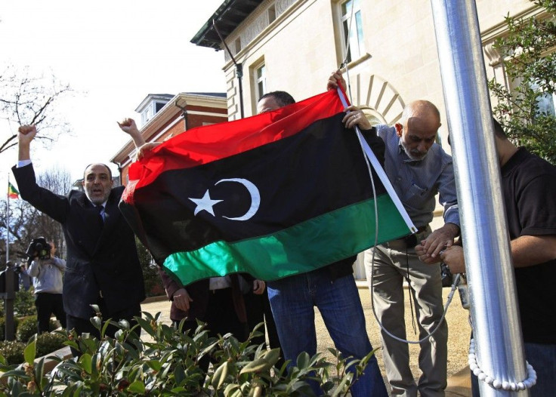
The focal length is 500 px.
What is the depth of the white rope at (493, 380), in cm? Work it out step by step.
Opposite edges: (467, 356), (535, 384)
True size ~ 18.2 cm
Size in pixels = sqrt((535 - 467)**2 + (384 - 356)**2) = 74 px
Distance = focal length * true size / size in pixels = 500 * 18.2 / 74 = 123.0 cm
